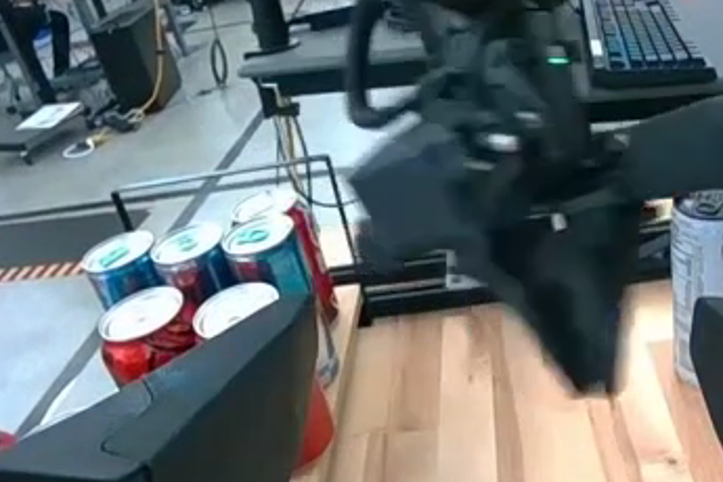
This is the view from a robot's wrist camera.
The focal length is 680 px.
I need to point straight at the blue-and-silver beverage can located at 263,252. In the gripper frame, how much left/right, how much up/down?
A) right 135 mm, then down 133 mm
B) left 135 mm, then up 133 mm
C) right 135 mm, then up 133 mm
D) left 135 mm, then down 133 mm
D)
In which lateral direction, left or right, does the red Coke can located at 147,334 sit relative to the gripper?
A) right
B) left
B)
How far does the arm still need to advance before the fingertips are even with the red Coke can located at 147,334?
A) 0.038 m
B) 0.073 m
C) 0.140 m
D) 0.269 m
D)
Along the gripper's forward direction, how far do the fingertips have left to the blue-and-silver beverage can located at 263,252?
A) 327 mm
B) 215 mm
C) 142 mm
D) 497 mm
A)
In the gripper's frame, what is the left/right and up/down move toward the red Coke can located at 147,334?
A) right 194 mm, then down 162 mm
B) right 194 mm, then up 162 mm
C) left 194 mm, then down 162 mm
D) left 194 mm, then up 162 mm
C)
